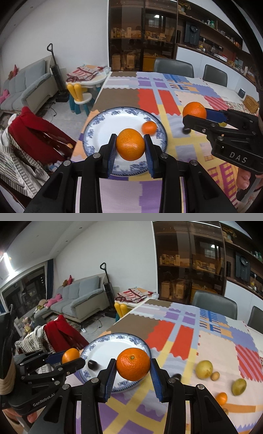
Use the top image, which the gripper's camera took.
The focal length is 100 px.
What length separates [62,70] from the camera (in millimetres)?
1454

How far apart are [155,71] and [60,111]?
1520mm

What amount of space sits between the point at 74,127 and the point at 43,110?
3.042 ft

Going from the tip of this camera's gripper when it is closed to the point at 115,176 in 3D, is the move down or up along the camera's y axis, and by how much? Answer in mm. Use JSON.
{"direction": "down", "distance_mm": 102}

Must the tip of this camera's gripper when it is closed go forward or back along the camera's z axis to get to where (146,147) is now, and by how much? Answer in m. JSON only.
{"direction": "back", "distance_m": 0.031}

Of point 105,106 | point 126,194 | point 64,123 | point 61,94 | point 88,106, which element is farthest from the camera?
point 61,94

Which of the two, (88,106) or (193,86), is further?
(88,106)

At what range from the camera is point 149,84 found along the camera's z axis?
507 millimetres

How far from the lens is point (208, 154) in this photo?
205 mm

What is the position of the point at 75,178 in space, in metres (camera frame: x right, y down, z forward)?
(-0.046, 0.056, 0.062)

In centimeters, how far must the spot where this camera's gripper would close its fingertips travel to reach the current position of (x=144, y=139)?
2.6

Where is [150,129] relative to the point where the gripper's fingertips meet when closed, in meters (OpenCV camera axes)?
(0.049, 0.008, 0.112)

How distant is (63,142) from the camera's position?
0.868ft

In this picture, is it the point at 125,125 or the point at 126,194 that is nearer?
the point at 126,194

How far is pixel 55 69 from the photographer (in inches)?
47.92

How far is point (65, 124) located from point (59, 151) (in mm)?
1017

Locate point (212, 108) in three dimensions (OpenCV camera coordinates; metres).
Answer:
(0.394, -0.015, 0.370)

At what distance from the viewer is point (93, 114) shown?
31.6 centimetres

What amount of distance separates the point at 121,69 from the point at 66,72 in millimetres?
1073

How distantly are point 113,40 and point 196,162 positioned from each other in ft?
4.506

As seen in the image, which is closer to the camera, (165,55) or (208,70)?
(208,70)

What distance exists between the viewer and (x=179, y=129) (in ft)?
0.917

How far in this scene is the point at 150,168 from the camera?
0.077 m

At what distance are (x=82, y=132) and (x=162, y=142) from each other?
213 mm

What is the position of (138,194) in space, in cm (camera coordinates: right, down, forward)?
(1.7, 16.4, 15.0)

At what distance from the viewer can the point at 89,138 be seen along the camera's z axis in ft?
0.766

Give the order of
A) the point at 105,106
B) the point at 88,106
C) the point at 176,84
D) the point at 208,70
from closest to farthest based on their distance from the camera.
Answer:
the point at 105,106
the point at 176,84
the point at 208,70
the point at 88,106
